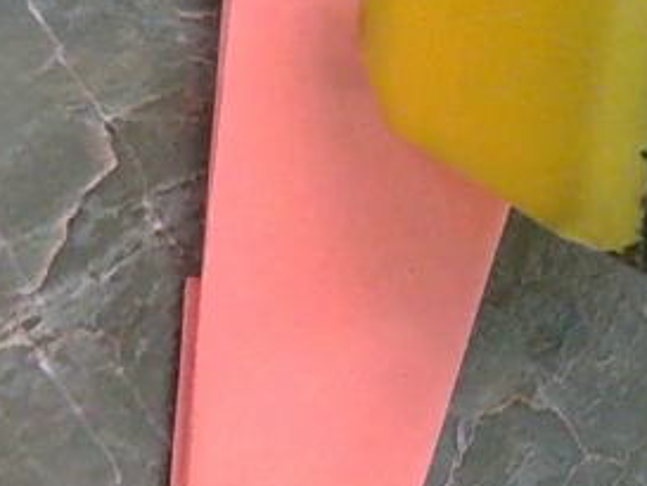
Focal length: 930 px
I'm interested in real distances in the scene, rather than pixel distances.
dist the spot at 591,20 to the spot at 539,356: 64 mm
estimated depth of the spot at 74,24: 92 mm
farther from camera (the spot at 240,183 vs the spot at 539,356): The spot at 539,356
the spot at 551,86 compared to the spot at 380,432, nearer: The spot at 551,86
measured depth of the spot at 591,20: 75 mm
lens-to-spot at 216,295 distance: 97 mm
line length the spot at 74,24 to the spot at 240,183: 23 mm
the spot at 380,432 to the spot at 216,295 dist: 27 mm
